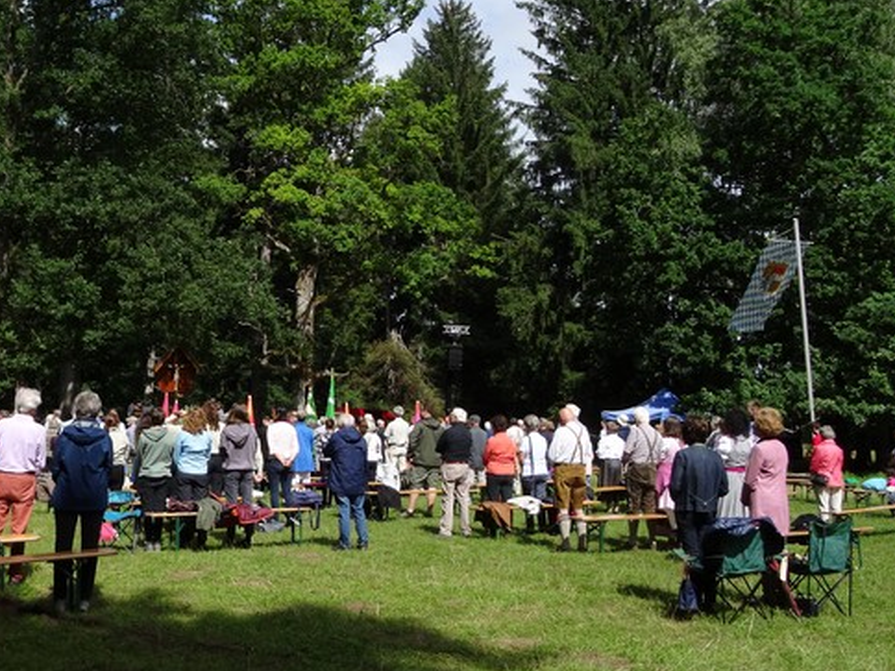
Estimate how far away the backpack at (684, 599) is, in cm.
864.1
